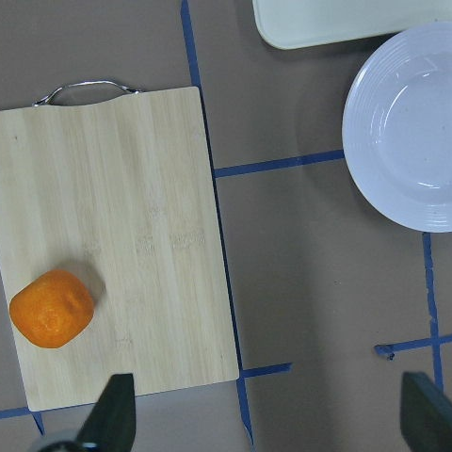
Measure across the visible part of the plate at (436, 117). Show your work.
Actual span: about 21.9 cm
Edges: (435, 23), (435, 231)
Span in the image = 231 - 23 = 208 px
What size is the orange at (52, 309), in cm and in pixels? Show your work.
Actual span: about 6.6 cm
Edges: (32, 283), (73, 337)
Span in the image = sqrt((73 - 32)^2 + (337 - 283)^2) = 68 px
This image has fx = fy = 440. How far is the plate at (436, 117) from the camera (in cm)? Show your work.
Depth = focal length * actual span / span in the image = 440 * 21.9 / 208 = 46.3 cm
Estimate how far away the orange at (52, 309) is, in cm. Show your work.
Depth = focal length * actual span / span in the image = 440 * 6.6 / 68 = 42.7 cm
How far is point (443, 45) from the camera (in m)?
0.459
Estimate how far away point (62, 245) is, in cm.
47.4
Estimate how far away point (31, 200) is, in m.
0.466
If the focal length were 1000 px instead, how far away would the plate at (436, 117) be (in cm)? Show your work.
Depth = focal length * actual span / span in the image = 1000 * 21.9 / 208 = 105.3 cm
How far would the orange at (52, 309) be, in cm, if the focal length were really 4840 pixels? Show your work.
Depth = focal length * actual span / span in the image = 4840 * 6.6 / 68 = 469.8 cm
